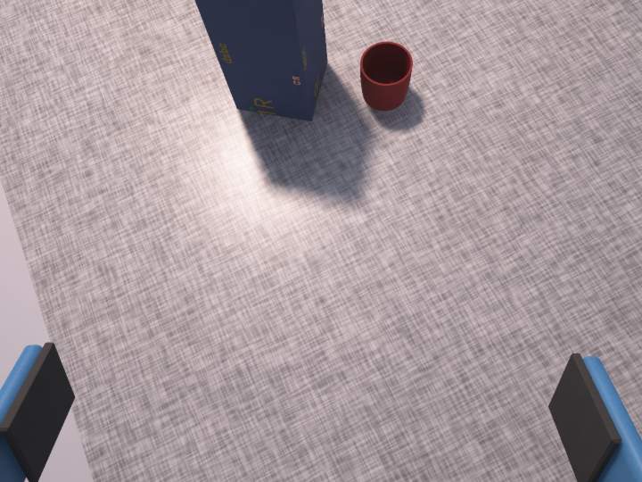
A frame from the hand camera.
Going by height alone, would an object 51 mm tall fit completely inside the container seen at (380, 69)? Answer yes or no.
No
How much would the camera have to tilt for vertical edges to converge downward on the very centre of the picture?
19°
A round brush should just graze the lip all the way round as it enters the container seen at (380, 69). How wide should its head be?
29 mm
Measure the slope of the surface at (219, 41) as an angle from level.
90°
